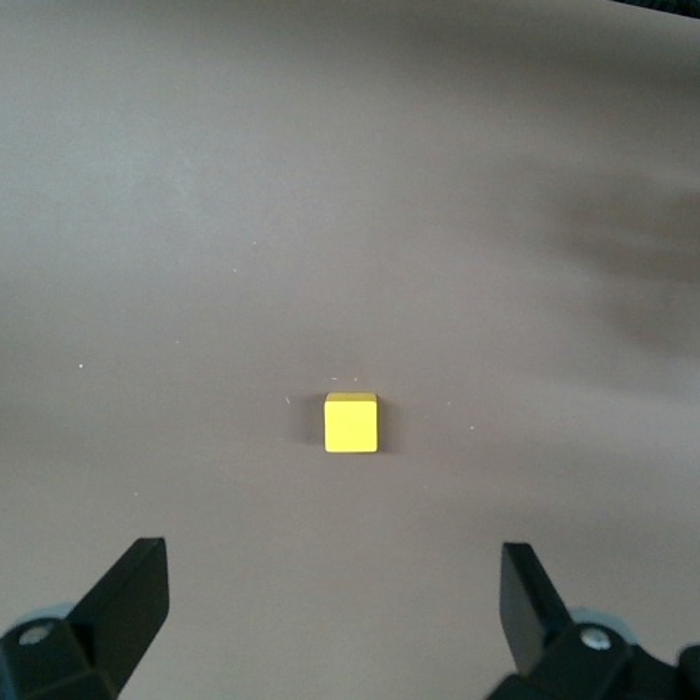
Query: how much further forward from fingertips to the yellow block at pixel [349, 412]
(A) 178 cm
(B) 63 cm
(C) 106 cm
(D) 37 cm
Result: D
